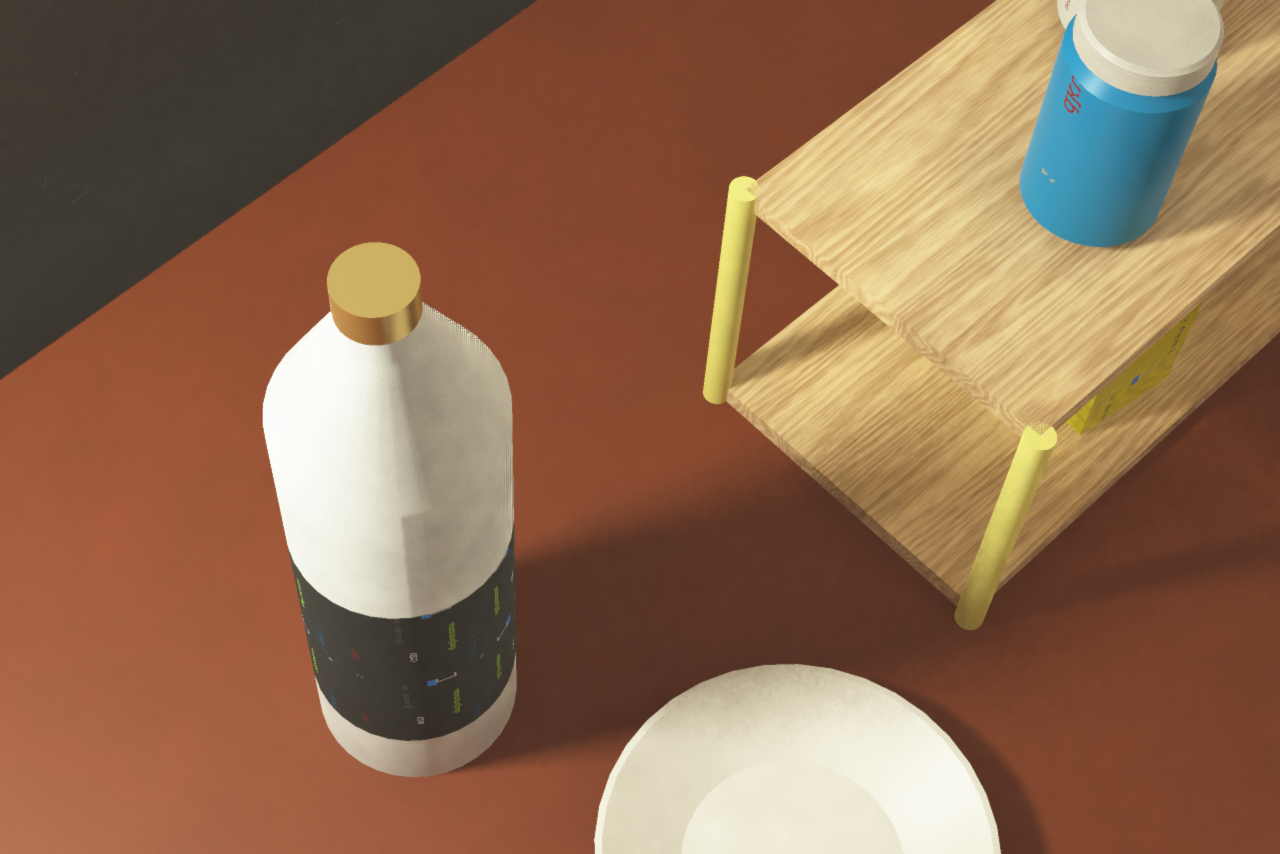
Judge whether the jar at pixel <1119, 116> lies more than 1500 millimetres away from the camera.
No
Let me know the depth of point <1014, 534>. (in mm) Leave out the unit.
891
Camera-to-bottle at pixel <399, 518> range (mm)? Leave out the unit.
721
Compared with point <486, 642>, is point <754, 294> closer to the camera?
No
